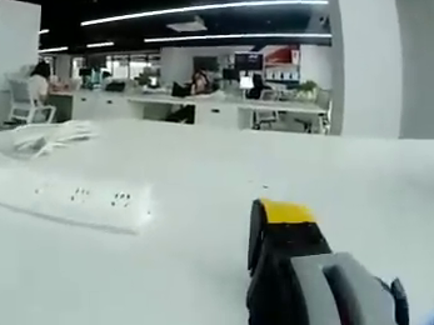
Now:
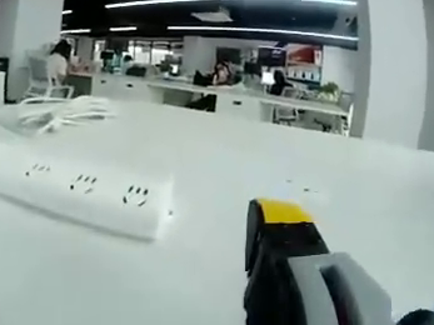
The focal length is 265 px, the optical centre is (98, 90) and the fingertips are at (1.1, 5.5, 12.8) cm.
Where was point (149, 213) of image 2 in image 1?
[133, 212]
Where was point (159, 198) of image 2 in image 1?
[139, 200]
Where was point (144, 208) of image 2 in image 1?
[128, 209]
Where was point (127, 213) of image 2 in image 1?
[116, 214]
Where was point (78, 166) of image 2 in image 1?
[74, 183]
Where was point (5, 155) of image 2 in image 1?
[7, 177]
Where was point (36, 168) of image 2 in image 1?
[37, 187]
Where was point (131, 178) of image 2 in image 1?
[117, 188]
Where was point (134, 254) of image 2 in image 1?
[122, 249]
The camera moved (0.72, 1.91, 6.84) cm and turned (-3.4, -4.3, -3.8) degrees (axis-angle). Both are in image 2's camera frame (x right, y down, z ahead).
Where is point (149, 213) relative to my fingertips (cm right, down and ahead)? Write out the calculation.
Match in image 1: (133, 212)
Lens distortion: too large to triangulate
Depth by eye ~ 17.9 cm
Right of the camera ~ 3.8 cm
Down from the camera ~ 9.1 cm
Offset = (right, down, depth) - fingertips = (3.8, 9.1, 17.9) - (1.1, 5.5, 12.8) = (2.7, 3.6, 5.1) cm
Is that point where the fingertips would close? no
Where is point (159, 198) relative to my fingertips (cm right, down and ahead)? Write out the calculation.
Match in image 1: (139, 200)
Lens distortion: too large to triangulate
Depth by eye ~ 19.2 cm
Right of the camera ~ 4.8 cm
Down from the camera ~ 8.4 cm
Offset = (right, down, depth) - fingertips = (4.8, 8.4, 19.2) - (1.1, 5.5, 12.8) = (3.7, 2.9, 6.4) cm
Is that point where the fingertips would close? no
